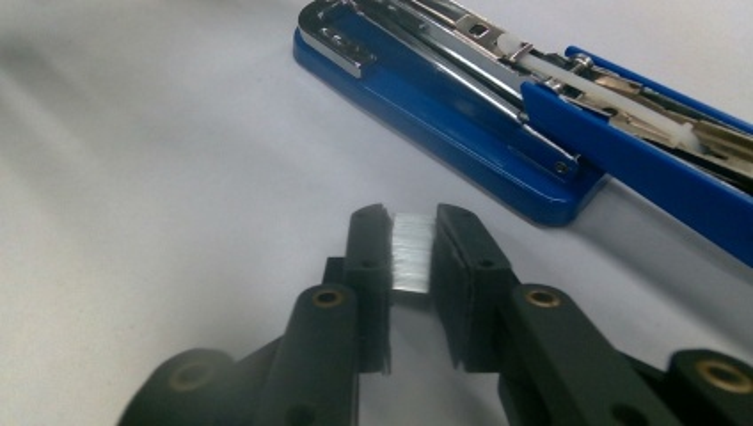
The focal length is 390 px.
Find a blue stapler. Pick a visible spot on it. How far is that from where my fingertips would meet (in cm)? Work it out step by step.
Where the fingertips would meet: pixel (406, 235), depth ≈ 11.2 cm
Blue stapler: pixel (540, 119), depth ≈ 10.9 cm
Ahead = object depth - fingertip depth = 10.9 - 11.2 = -0.3 cm
Right of the fingertips ≈ 3.8 cm
Down from the fingertips ≈ -3.3 cm
Total distance = √(ahead² + right² + down²) = √((-0.3)² + 3.8² + (-3.3)²) = 5.0 cm
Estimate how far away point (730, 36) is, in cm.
16.4
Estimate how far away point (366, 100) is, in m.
0.142
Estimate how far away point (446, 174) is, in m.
0.130
